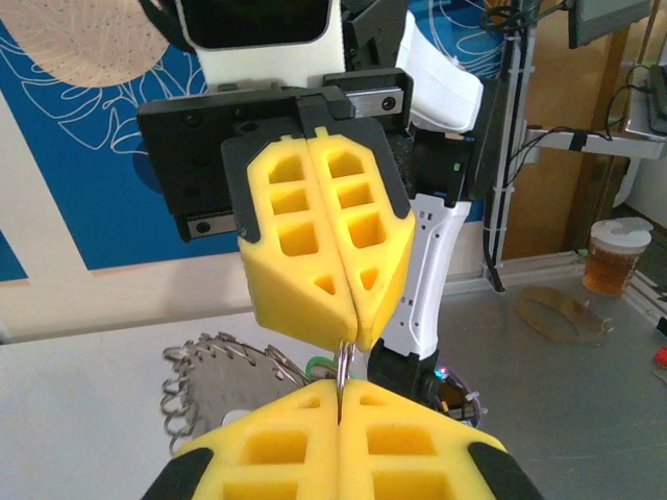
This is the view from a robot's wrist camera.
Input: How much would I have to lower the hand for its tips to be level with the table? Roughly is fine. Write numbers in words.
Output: Eighteen inches
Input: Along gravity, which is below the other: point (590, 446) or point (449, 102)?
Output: Point (590, 446)
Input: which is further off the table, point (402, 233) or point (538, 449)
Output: Point (402, 233)
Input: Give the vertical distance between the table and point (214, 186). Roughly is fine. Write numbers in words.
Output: Nineteen inches
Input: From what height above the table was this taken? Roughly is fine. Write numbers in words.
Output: Twenty-one inches
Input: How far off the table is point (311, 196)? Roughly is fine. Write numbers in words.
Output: Nineteen inches
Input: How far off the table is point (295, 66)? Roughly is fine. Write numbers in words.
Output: Twenty inches
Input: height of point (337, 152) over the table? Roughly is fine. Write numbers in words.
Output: Nineteen inches
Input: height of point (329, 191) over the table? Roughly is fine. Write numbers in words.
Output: Nineteen inches
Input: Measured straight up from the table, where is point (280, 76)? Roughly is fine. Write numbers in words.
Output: Twenty inches
